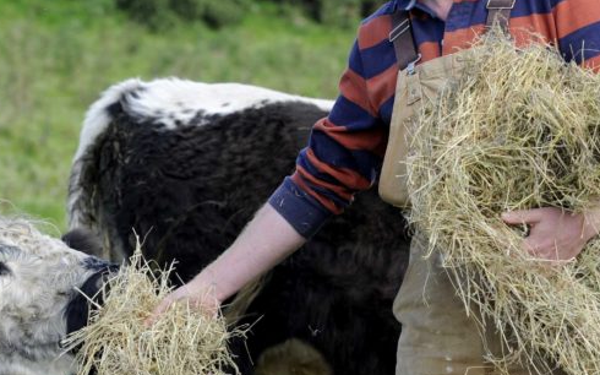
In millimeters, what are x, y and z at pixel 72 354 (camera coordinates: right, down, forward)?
(-789, 580, 4559)

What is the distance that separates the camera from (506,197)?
11.7 ft

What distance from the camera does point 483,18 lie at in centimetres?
382

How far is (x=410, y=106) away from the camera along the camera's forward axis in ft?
12.5

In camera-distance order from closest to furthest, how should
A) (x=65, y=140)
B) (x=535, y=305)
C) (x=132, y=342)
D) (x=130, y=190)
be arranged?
(x=535, y=305) → (x=132, y=342) → (x=130, y=190) → (x=65, y=140)

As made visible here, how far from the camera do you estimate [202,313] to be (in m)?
4.30

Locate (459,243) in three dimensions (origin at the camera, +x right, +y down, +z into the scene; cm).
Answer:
(44, 15, 353)

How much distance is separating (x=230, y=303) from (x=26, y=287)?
2.63 feet

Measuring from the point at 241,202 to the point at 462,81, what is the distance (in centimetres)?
252

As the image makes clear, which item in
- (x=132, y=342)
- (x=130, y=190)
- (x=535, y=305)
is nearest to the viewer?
(x=535, y=305)

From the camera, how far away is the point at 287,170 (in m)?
5.98

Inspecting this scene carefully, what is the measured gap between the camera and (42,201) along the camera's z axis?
1218 cm

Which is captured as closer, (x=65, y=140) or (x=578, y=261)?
(x=578, y=261)

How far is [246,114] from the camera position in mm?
6197

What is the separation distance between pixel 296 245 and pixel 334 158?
1.09 feet

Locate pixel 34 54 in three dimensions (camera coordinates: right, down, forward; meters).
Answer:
(-3.48, -1.75, 17.07)

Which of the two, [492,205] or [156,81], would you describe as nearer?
[492,205]

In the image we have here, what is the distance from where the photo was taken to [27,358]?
4.63m

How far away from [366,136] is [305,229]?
390mm

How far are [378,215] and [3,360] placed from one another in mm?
1946

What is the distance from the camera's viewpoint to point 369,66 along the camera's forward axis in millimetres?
4100

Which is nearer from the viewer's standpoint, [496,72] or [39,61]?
[496,72]

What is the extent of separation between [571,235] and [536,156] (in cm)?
24
